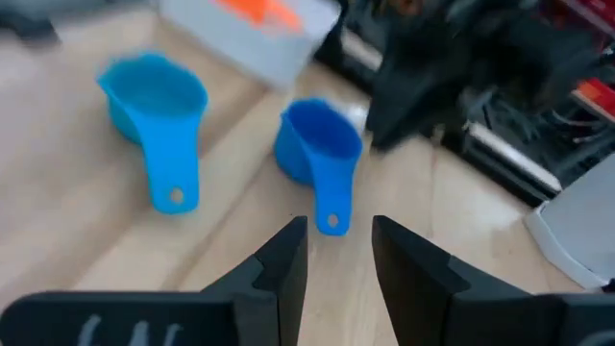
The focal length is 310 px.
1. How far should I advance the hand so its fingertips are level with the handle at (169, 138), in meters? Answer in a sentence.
Looking down the gripper's axis, the fingertips are behind the handle at (169, 138) by 0.109 m.
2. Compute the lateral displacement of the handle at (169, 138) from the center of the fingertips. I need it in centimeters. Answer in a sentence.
The off-center distance of the handle at (169, 138) from the gripper centerline is 10.6 cm left.
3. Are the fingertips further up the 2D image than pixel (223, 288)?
Yes.
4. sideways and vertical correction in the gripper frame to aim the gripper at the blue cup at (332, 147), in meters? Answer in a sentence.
The alignment correction needed for the blue cup at (332, 147) in the end effector's frame is 0.011 m right and 0.026 m down.
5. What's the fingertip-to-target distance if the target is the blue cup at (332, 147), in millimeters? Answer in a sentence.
The separation between the fingertips and the blue cup at (332, 147) measures 200 mm.
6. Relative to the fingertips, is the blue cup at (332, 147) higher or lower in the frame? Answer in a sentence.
The blue cup at (332, 147) is higher in the frame.
